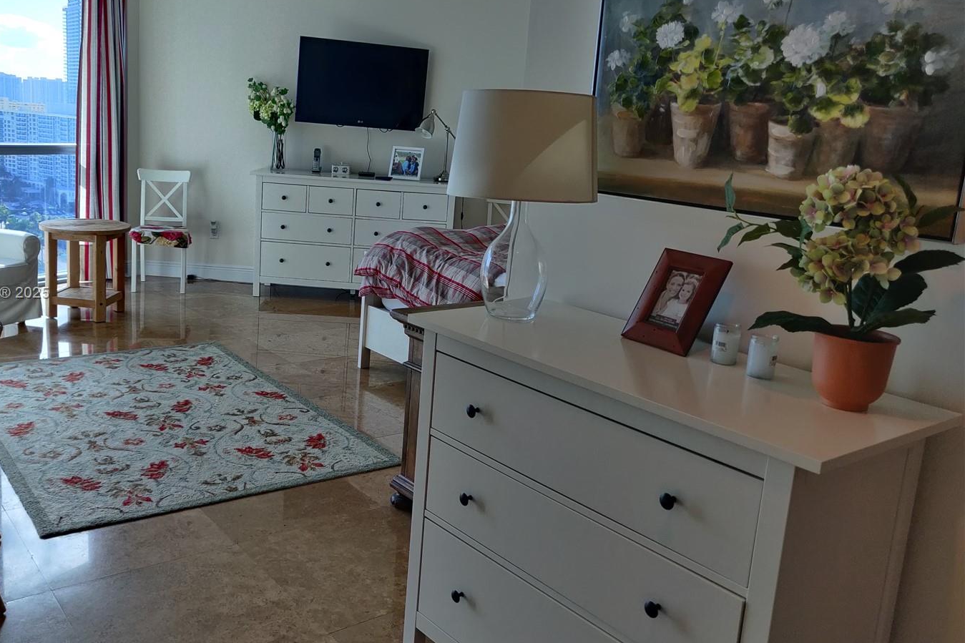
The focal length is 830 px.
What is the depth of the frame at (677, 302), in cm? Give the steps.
Edge pixels: (700, 254), (652, 347)
Real size ~ 24.2 cm
Size in the image = sqrt((700 - 652)**2 + (347 - 254)**2) = 105 px
Distance from the camera = focal length * real size / size in the image = 830 * 24.2 / 105 = 191.3 cm
